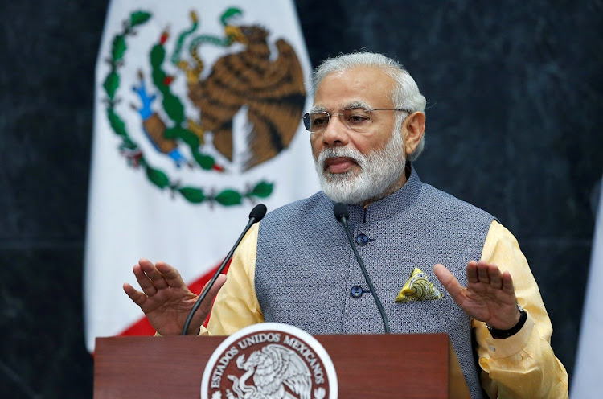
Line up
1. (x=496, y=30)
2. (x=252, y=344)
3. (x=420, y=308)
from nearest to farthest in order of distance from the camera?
(x=252, y=344) < (x=420, y=308) < (x=496, y=30)

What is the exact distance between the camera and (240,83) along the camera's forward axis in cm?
750

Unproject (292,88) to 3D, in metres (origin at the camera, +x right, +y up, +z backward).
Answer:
(-0.04, 0.48, -7.49)

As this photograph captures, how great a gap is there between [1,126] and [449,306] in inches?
126

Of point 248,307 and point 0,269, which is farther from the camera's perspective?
point 0,269

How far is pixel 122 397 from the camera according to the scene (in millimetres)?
3607

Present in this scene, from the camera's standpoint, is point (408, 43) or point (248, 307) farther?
point (408, 43)

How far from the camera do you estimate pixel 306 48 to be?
750 cm

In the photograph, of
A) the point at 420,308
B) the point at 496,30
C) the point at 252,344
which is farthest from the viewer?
the point at 496,30

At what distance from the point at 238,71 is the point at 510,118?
1210mm

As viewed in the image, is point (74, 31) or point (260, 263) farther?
point (74, 31)

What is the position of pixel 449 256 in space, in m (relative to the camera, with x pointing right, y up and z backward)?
(0.44, -0.17, -5.17)

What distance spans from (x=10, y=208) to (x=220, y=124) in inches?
38.7

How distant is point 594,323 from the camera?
22.0 ft

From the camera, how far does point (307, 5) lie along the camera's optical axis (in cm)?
758

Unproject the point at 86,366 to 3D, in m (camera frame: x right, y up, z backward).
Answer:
(-0.91, -0.70, -7.31)

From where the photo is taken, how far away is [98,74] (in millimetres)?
7531

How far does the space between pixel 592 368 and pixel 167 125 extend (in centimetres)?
216

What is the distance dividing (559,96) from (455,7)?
0.62 meters

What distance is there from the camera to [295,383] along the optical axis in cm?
336

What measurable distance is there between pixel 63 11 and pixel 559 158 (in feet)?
7.58

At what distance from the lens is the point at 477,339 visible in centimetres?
505

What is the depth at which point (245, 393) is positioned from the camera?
3381 mm
